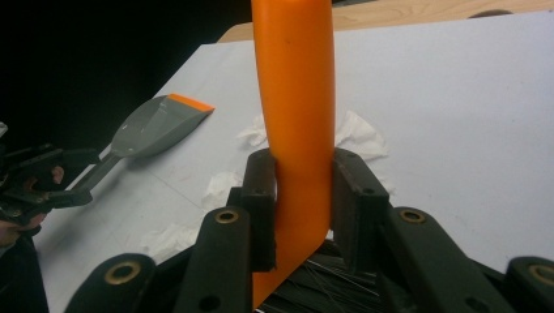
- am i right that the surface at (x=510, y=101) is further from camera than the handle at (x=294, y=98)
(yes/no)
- Yes
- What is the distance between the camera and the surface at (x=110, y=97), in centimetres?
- Approximately 93.2 cm.
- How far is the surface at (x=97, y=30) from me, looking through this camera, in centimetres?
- 85.9 cm, roughly.
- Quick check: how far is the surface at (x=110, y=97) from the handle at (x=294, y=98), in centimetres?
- Approximately 102.6 cm.
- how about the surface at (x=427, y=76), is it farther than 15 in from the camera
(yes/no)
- No
